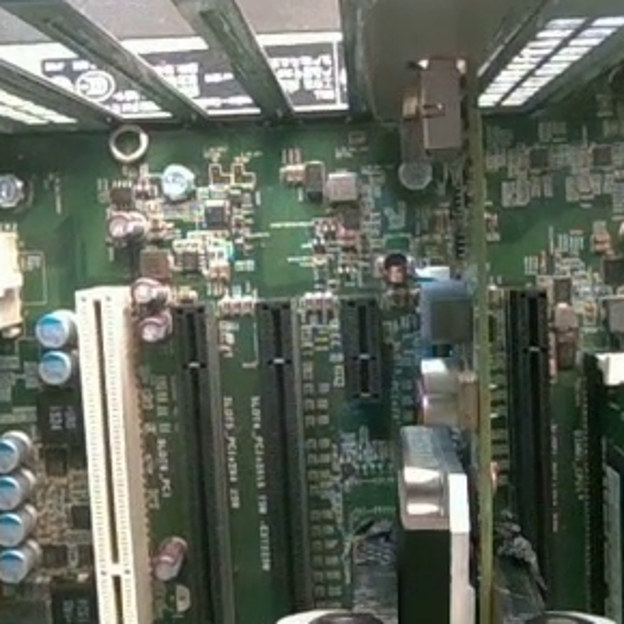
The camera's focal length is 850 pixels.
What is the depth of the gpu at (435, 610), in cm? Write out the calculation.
Physical size ≈ 1.1 cm
Edges: (399, 610), (474, 610)
Size in the image = 474 - 399 = 75 px
Depth = focal length × physical size / size in the image = 850 × 1.1 / 75 = 12.5 cm
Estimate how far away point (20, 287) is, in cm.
20.5
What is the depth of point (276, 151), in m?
0.209
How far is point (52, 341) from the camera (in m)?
0.203
